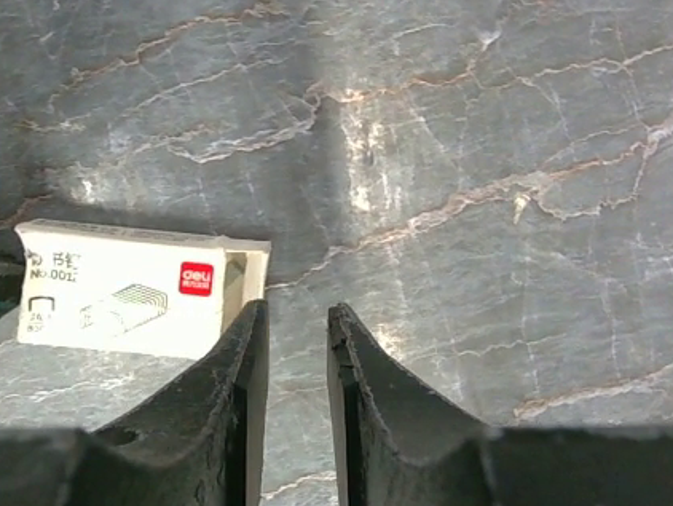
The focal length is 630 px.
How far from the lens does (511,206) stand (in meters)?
0.177

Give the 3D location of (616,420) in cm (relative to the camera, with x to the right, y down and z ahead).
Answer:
(8.9, 5.3, 20.2)

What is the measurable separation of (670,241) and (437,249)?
0.068m

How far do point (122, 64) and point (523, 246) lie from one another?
0.394 feet

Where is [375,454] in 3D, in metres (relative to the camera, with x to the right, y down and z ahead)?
(0.004, 0.021, 0.067)

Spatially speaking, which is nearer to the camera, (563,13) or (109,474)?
(109,474)

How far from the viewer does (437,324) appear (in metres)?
0.186

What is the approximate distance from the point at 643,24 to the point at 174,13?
121 mm

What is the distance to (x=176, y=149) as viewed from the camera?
0.164 meters

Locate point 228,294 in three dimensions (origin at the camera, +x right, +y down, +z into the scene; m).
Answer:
(-0.028, 0.011, 0.163)

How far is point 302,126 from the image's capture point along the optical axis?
0.541 feet

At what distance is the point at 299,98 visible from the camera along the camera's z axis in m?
0.163

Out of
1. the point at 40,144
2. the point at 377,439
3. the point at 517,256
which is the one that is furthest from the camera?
the point at 517,256

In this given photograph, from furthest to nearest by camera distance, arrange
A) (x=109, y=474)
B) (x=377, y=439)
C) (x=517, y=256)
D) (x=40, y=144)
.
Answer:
1. (x=517, y=256)
2. (x=40, y=144)
3. (x=377, y=439)
4. (x=109, y=474)

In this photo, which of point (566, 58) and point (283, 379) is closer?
point (566, 58)

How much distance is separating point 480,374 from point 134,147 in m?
0.121

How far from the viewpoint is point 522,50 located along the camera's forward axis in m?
0.164

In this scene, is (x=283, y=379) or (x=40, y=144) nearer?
(x=40, y=144)

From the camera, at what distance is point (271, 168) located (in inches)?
6.60

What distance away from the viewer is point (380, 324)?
0.185 m

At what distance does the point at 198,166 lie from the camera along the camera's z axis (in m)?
0.166

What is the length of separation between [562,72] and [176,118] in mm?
102

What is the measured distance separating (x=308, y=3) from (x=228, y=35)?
22 millimetres
